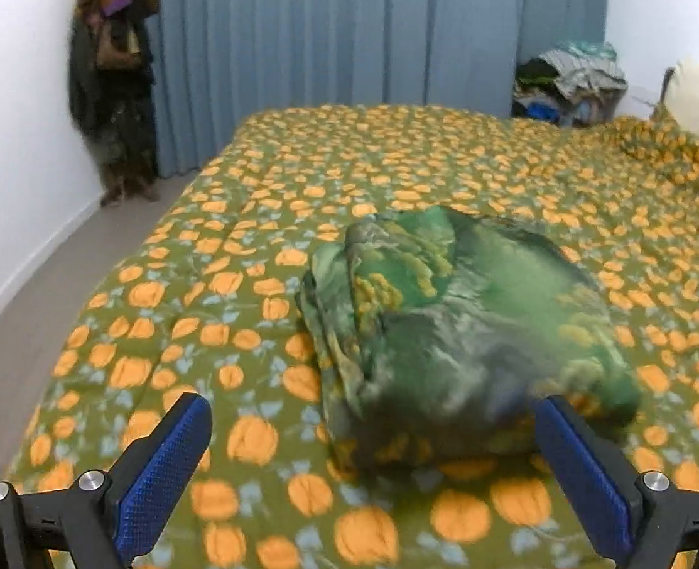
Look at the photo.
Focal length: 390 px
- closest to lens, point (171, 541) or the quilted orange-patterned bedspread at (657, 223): point (171, 541)
